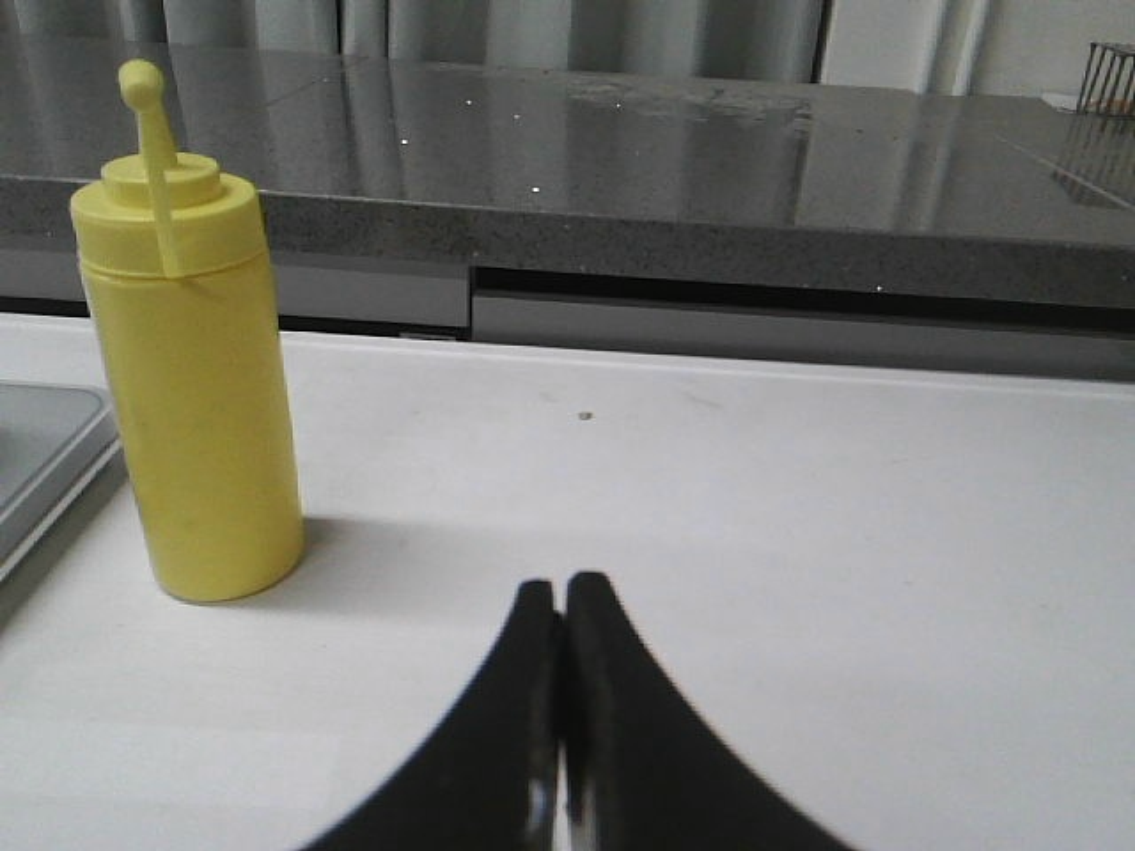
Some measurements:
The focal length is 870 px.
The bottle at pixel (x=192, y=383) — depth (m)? Approx. 0.309 metres
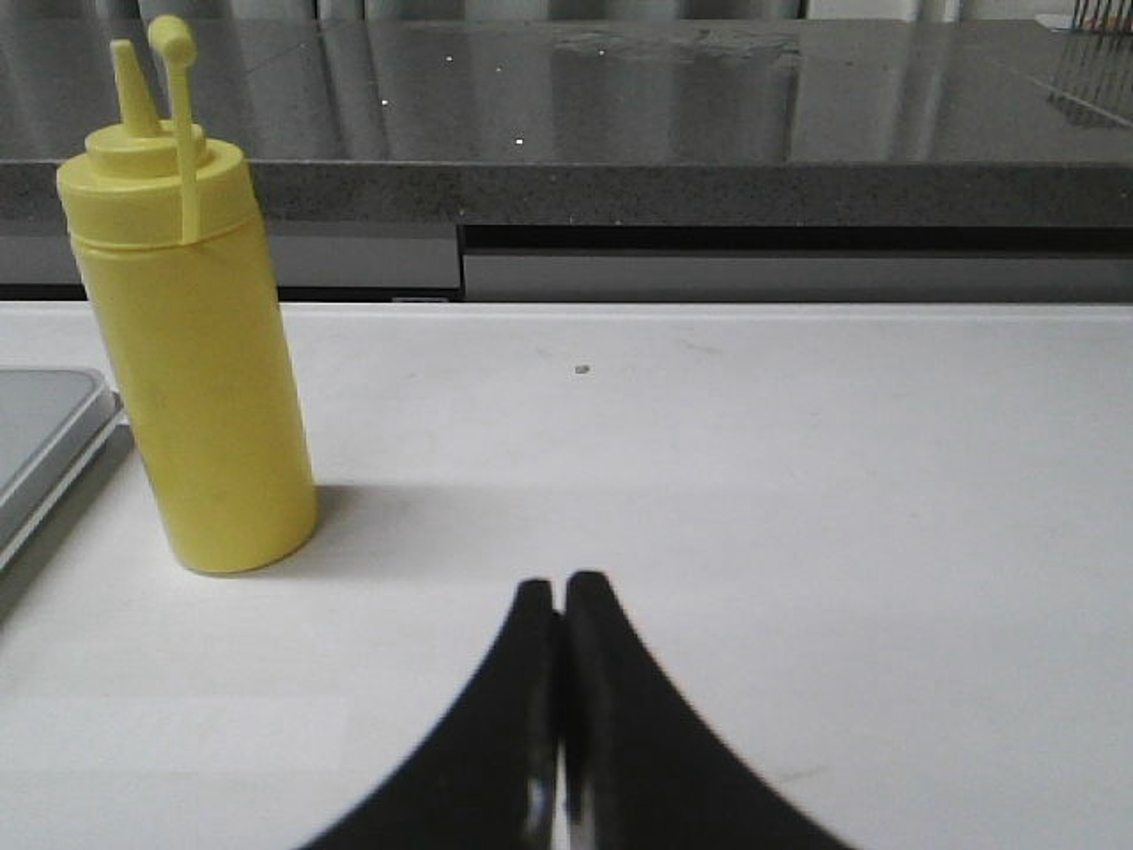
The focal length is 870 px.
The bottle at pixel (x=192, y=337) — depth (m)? Approx. 0.304 metres
